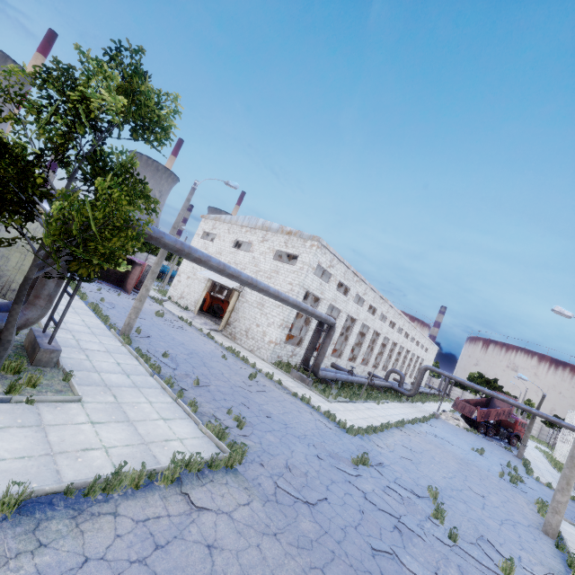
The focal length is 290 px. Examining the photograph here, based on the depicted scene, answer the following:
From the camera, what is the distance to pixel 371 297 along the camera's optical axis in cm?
3569

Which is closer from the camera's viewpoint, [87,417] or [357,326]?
[87,417]

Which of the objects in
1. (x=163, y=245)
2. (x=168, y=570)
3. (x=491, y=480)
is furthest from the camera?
(x=491, y=480)

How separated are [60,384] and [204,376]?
252 inches

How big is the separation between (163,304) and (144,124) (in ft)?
78.2

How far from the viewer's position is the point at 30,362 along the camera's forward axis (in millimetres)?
8641

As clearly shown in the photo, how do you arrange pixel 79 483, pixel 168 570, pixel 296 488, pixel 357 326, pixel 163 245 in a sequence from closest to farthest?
1. pixel 168 570
2. pixel 79 483
3. pixel 296 488
4. pixel 163 245
5. pixel 357 326

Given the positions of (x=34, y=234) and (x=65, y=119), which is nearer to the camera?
(x=65, y=119)

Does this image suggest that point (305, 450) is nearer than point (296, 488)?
No

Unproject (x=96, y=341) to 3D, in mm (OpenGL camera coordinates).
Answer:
(-8197, -2334, -12344)

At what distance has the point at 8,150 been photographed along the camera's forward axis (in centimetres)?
637

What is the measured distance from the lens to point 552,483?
2442 centimetres

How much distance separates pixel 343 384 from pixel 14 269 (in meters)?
24.1

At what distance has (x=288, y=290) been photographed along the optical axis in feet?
81.9

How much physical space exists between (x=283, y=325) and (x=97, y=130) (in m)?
19.0

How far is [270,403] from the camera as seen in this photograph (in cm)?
1420

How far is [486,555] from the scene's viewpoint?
29.5 ft

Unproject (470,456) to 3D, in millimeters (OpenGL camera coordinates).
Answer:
(13623, -12619, -21422)

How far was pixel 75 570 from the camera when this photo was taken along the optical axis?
159 inches

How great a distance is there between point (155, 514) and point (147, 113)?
9.33m

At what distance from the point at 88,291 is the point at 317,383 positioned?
1839 centimetres

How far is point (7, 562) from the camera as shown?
3801 mm

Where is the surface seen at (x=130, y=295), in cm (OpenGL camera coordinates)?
(-1452, -71, -2662)
